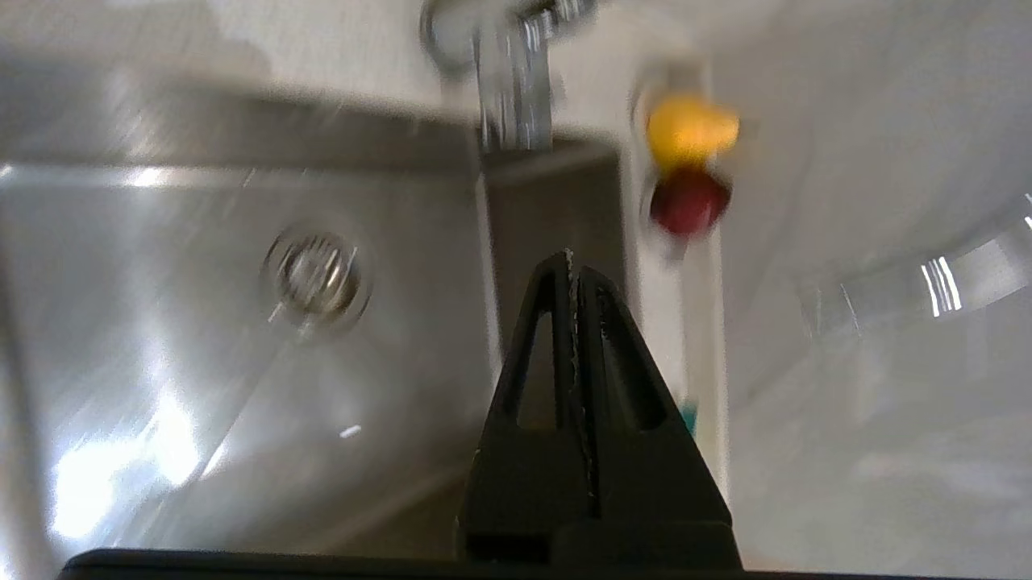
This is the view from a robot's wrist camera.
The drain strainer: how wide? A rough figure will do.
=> roughly 107mm
